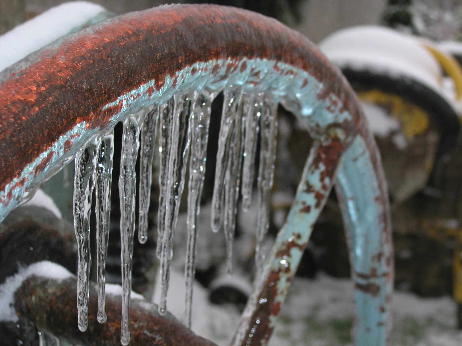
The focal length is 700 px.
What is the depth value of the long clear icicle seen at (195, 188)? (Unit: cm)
45.3 cm.

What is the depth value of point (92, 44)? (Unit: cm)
40.2 cm.

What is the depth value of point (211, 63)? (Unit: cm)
42.4 cm.

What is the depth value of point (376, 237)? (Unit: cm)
50.9 cm.

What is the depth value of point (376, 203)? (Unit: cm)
50.5 cm.

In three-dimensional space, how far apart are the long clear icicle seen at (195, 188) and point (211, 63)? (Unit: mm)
82 mm.

